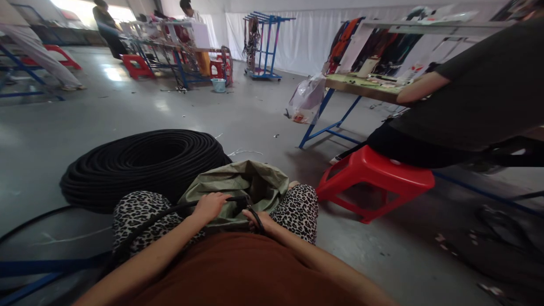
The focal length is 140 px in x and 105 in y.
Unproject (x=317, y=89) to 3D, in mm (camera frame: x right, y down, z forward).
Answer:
(289, -544, 900)

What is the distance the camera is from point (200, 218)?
0.35 metres

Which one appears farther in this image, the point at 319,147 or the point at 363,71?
the point at 319,147

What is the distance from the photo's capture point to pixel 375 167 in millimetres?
691

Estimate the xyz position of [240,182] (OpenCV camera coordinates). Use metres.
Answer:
(-0.187, 0.227, 0.801)

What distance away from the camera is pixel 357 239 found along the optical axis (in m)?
0.84

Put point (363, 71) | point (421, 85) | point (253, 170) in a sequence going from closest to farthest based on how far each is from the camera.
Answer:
point (421, 85) < point (253, 170) < point (363, 71)

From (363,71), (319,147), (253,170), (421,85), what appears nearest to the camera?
(421,85)

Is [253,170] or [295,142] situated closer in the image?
[253,170]

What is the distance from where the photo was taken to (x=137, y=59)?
8.882 feet

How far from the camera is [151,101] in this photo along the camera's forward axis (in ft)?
6.10

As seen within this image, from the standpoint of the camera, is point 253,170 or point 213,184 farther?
point 253,170

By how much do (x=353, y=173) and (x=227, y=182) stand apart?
26.05 inches

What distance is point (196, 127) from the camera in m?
1.51

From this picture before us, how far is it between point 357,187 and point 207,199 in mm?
1331

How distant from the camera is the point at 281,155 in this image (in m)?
1.30

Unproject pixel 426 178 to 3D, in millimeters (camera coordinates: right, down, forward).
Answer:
(698, 151, 681)

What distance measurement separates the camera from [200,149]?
0.82 m

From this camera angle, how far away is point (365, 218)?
92.5 cm

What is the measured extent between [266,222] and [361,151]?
2.275ft

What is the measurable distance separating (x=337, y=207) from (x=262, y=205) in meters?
0.58

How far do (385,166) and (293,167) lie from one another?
0.62 metres

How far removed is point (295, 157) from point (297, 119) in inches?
18.04
